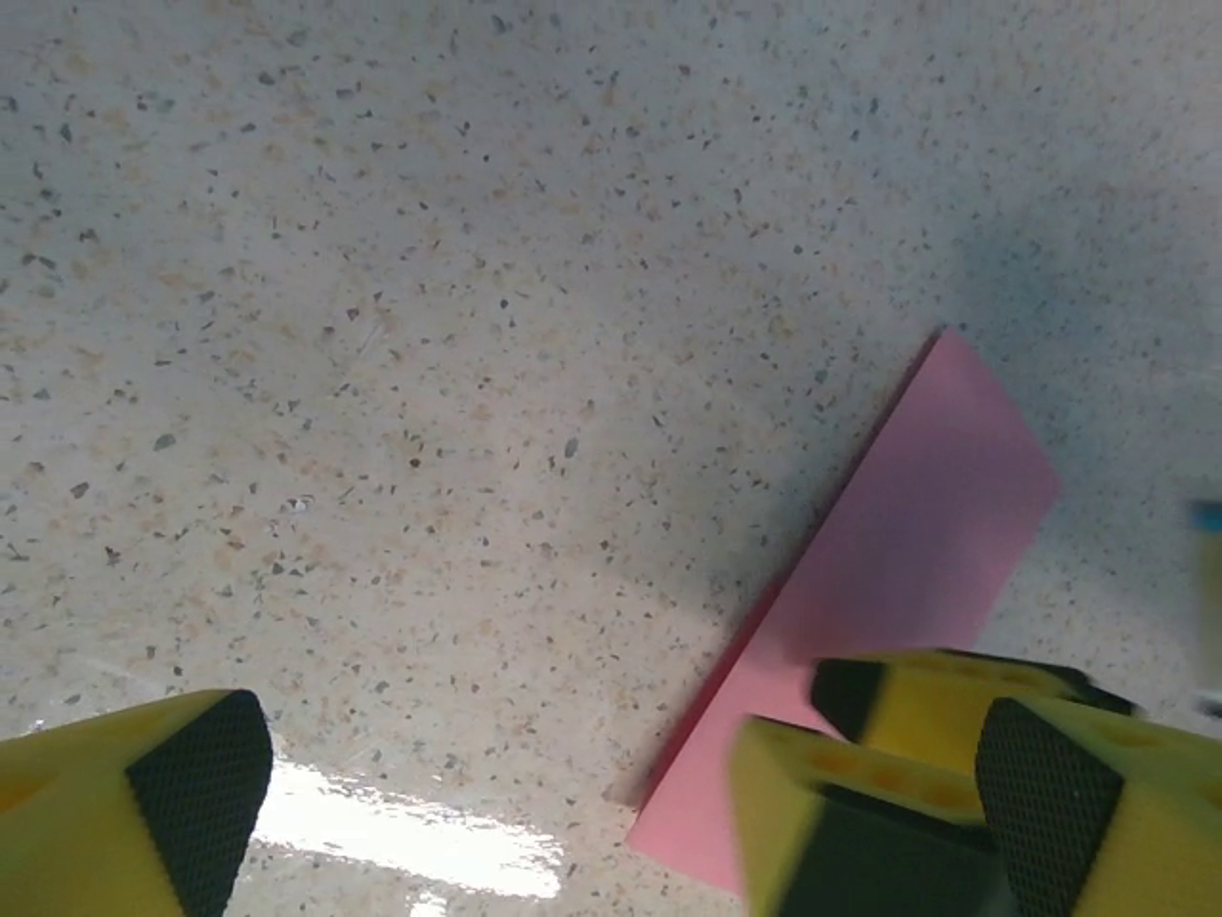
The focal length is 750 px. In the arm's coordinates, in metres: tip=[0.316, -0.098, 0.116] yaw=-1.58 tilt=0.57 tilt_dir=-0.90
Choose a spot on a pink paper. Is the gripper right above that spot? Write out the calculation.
Pink paper: at (919, 545)
Going straight down, the gripper lands at: (435, 546)
Gap right in the picture ≈ 0.166 m
Gap up in the picture ≈ -0.016 m
Picture right, in the arm's axes = (cos(yaw), sin(yaw)) = (cos(-1.58), sin(-1.58)) = (-0.009, -1.000)
Picture up, in the arm's axes = (-sin(yaw), cos(yaw)) = (1.000, -0.009)
Move = gap right × picture right + gap up × picture up = 0.166 × (-0.009, -1.000) + (-0.016) × (1.000, -0.009) = (-0.017, -0.166) m
Goal = tip + move = (0.316, -0.098) + (-0.017, -0.166) = (0.299, -0.264) m
Length of the move = √((-0.017)² + (-0.166)²) = 0.167 m
Lined up (within 0.02 m)? 0.167 ≥ 0.02, so no
